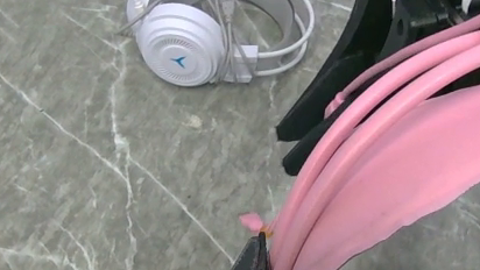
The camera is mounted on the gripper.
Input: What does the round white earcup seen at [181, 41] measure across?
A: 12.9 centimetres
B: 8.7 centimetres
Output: B: 8.7 centimetres
